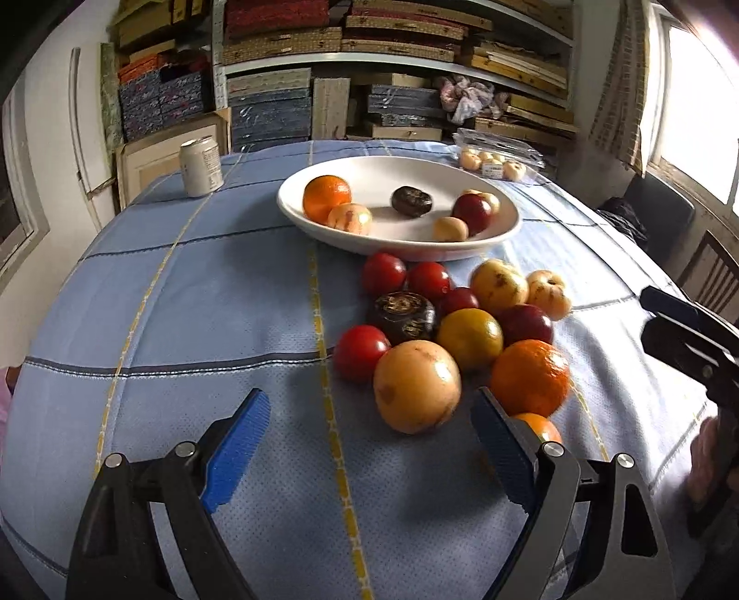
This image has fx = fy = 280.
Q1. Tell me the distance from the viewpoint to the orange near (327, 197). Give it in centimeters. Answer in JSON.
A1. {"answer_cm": 23.3}

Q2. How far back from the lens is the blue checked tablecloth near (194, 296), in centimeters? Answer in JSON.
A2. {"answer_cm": 20.0}

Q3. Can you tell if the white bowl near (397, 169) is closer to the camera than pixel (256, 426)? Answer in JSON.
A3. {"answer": false}

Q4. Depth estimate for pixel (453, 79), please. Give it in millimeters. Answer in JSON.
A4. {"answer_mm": 1035}

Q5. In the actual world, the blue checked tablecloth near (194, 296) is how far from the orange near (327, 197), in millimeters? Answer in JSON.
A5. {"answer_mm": 141}

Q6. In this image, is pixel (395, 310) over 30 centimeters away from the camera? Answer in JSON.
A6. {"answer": false}

